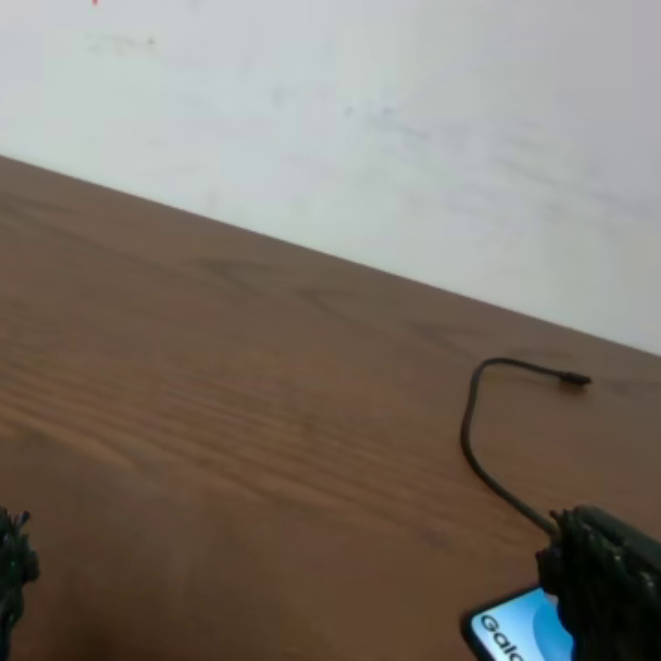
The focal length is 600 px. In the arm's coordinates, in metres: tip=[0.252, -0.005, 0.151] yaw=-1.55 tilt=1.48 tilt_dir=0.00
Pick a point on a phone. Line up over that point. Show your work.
Phone: pixel (513, 632)
Where the gripper would land: below the image
Error right in the image: about 0.166 m
Error up in the image: about 0.106 m
Image right, in the arm's axes = (cos(yaw), sin(yaw)) = (cos(-1.55), sin(-1.55)) = (0.021, -1.000)
Image up, in the arm's axes = (-sin(yaw), cos(yaw)) = (1.000, 0.021)
Move = error right * image right + error up * image up = 0.166 * (0.021, -1.000) + 0.106 * (1.000, 0.021) = (0.109, -0.164) m
Goal = tip + move = (0.252, -0.005) + (0.109, -0.164) = (0.361, -0.169) m
Length of the move = sqrt(0.109^2 + (-0.164)^2) = 0.197 m
Already lined up (within 0.02 m)? 0.197 >= 0.02, so no
